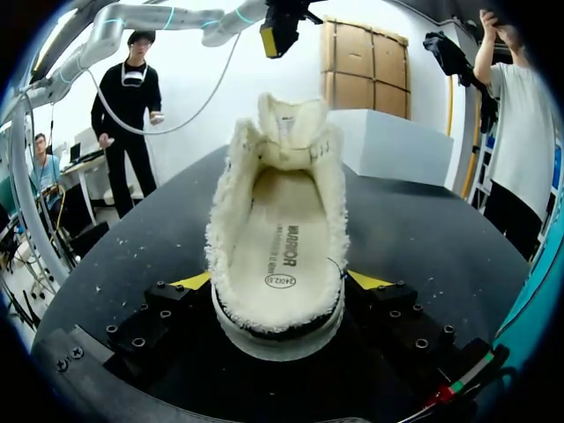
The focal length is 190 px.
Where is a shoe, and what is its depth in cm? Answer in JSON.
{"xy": [277, 237], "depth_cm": 13.6}
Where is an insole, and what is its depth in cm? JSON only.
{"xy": [278, 264], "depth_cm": 11.1}
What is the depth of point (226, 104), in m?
1.338
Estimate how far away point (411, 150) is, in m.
0.332
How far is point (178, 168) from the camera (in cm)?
158.8
